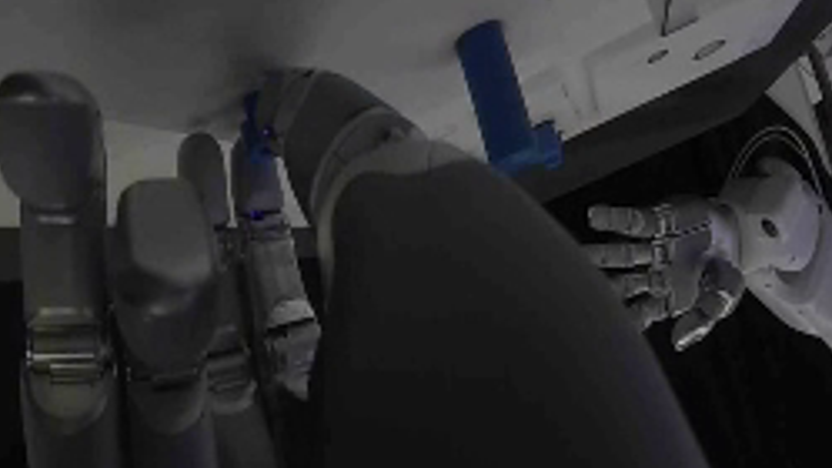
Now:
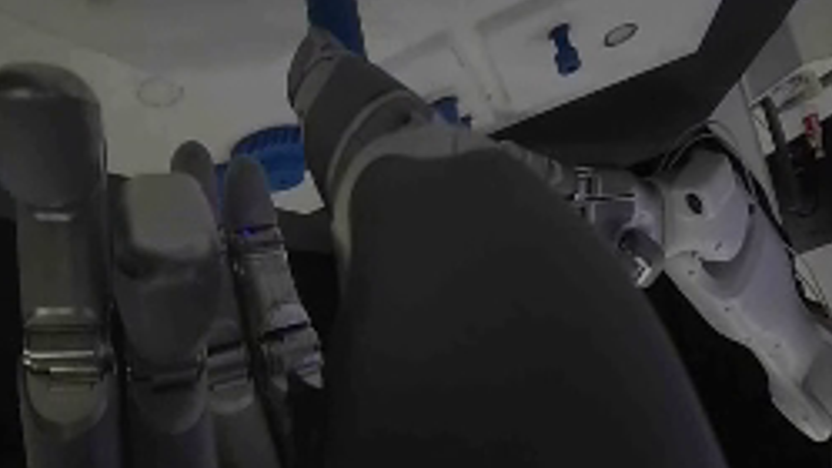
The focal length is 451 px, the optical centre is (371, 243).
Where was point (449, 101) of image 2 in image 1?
[548, 123]
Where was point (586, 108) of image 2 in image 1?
[659, 107]
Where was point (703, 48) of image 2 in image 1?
[772, 43]
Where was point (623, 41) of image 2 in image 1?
[709, 54]
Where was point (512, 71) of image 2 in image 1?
[606, 91]
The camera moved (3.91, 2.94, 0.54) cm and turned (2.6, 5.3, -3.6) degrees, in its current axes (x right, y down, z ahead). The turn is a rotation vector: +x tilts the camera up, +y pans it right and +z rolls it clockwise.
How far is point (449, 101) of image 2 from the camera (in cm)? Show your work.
Match in image 1: (548, 123)
Lens distortion: too large to triangulate
Estimated depth ≈ 27.6 cm
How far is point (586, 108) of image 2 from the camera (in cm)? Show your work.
Match in image 1: (659, 107)
Lens distortion: too large to triangulate
Estimated depth ≈ 36.3 cm
